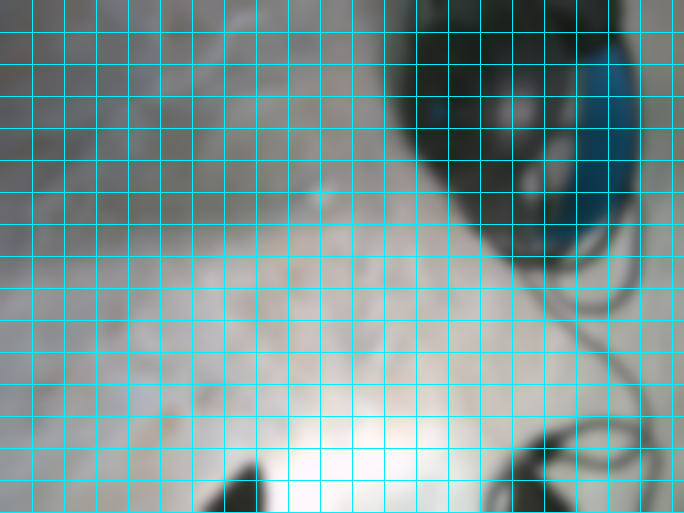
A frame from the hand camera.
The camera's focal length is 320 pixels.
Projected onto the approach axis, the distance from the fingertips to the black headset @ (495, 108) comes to 12.5 cm.
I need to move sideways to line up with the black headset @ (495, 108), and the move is 5.9 cm right.
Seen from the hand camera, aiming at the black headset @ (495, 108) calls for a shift up.
